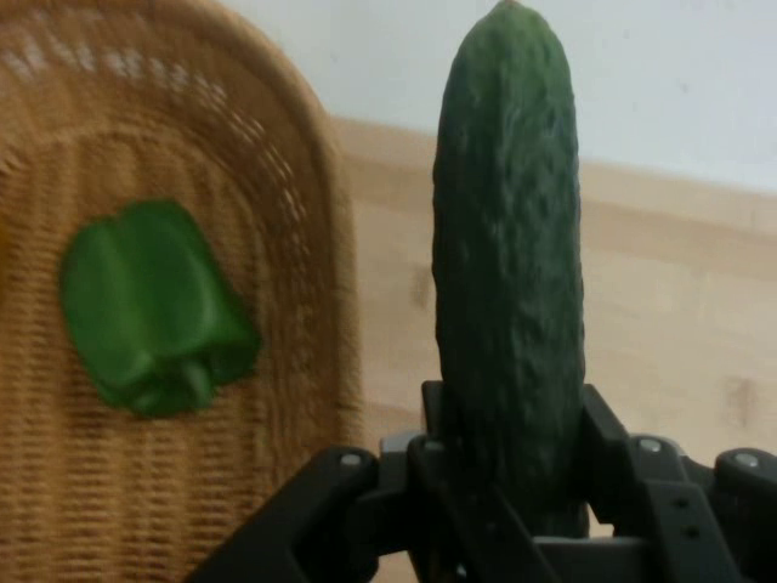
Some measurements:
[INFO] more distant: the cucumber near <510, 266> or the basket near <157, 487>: basket
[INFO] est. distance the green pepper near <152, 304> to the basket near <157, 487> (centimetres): 9
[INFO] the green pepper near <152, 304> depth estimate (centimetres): 29
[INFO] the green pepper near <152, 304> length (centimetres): 9
